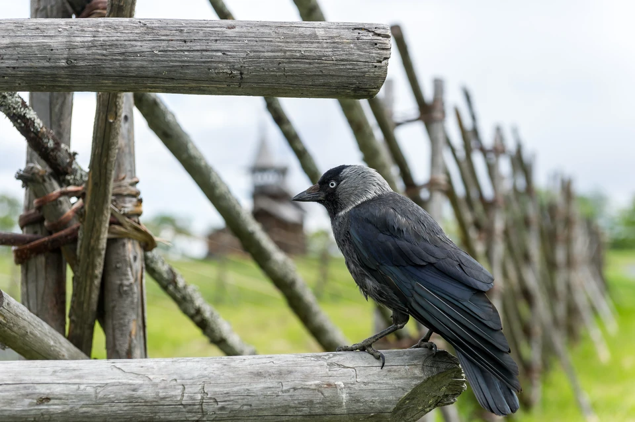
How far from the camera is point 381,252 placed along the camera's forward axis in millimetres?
2158

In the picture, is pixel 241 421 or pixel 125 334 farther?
pixel 125 334

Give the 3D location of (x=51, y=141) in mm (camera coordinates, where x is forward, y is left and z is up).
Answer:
(2289, 1061, 276)

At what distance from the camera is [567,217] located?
9.96 m

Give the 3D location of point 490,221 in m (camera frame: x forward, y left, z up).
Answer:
(6.54, -1.97, -0.12)

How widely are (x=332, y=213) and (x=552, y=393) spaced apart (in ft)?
21.9

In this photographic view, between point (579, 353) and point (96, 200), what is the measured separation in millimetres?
10481

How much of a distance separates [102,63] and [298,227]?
78.3ft

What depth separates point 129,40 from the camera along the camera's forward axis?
4.81ft

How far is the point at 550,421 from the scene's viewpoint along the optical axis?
6.93 metres

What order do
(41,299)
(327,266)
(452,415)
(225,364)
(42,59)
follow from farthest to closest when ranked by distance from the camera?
1. (327,266)
2. (452,415)
3. (41,299)
4. (225,364)
5. (42,59)

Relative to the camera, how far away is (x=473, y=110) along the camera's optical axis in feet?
20.2

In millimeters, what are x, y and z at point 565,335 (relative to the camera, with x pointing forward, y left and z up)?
(10617, -4592, -2293)

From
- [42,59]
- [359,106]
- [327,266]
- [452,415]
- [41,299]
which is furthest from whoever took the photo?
[327,266]

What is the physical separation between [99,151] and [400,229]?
116 centimetres

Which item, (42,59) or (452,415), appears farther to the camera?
(452,415)

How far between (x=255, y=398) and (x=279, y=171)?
24.8m

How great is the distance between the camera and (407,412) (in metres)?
1.85

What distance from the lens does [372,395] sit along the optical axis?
1.76 metres

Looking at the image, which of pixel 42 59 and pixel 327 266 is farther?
pixel 327 266

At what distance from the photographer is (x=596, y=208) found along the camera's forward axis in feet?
143

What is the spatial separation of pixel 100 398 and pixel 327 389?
656mm

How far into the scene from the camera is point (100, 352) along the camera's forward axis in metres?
6.28
